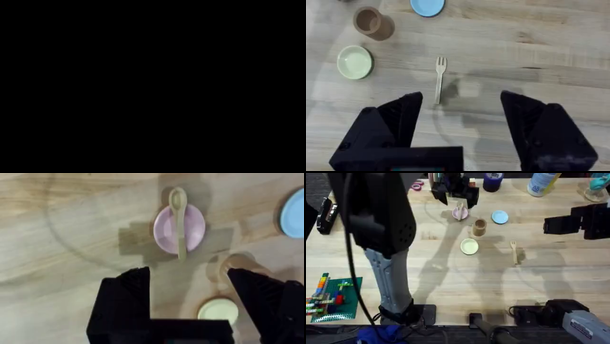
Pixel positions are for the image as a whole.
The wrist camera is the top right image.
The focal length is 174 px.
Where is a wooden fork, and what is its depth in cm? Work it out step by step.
Position in the image: (440, 81)
Edges: (440, 100), (441, 56)
Apparent span = sqrt((441 - 440)^2 + (100 - 56)^2) = 44 px
Real span ≈ 10.4 cm
Distance from the camera = focal length * real span / apparent span = 174 * 10.4 / 44 = 41.1 cm
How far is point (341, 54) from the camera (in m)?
0.40
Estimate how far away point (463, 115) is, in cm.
41.4
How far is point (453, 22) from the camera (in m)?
0.41
